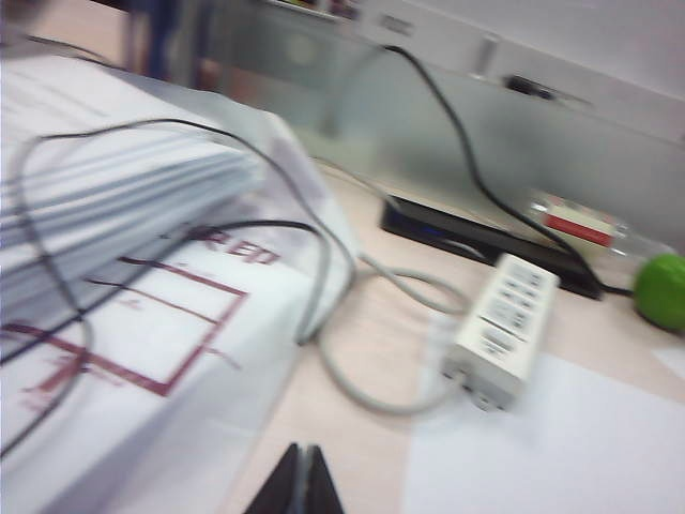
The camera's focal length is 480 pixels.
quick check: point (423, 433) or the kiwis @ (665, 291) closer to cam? point (423, 433)
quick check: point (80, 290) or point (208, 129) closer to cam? point (80, 290)
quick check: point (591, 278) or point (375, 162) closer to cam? point (591, 278)
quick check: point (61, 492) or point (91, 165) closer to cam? point (61, 492)
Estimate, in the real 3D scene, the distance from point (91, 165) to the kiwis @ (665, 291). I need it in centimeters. 53.9
